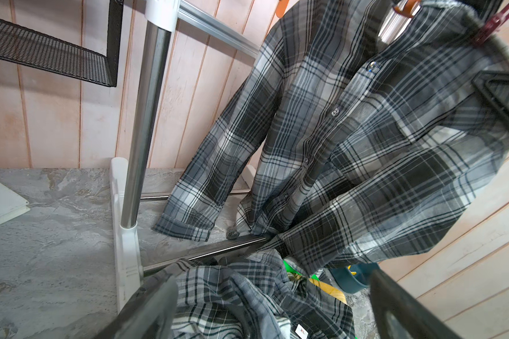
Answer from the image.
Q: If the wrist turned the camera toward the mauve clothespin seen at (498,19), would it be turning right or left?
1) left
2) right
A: 2
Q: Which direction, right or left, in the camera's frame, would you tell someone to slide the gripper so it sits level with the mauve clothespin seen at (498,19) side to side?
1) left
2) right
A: 2
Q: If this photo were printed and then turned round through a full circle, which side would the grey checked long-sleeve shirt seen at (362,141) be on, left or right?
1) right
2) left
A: 1
